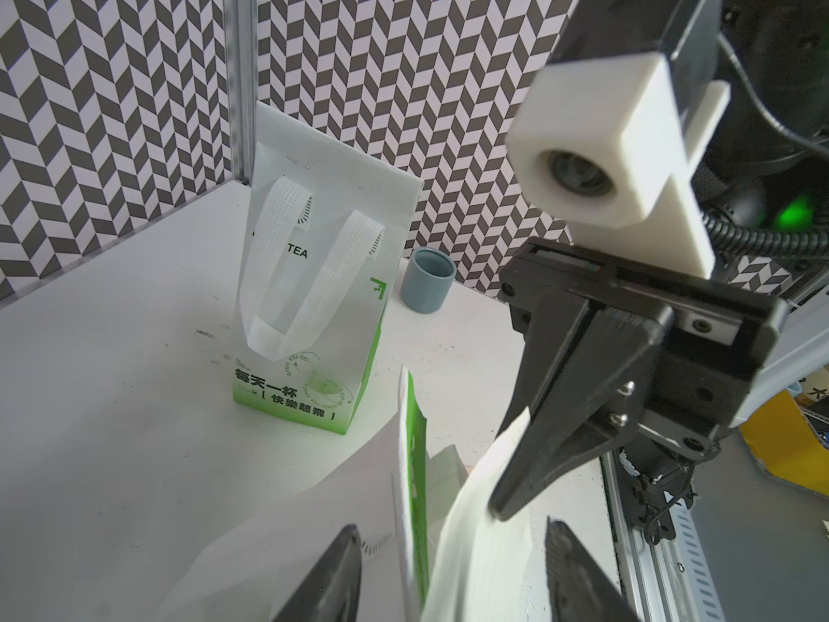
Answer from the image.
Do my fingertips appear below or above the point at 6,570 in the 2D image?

above

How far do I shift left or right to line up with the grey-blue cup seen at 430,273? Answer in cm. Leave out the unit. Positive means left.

1.1

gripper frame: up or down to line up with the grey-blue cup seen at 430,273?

down

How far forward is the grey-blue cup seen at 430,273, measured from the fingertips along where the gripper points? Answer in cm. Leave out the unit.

44.2

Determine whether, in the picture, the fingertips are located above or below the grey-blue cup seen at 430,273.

below

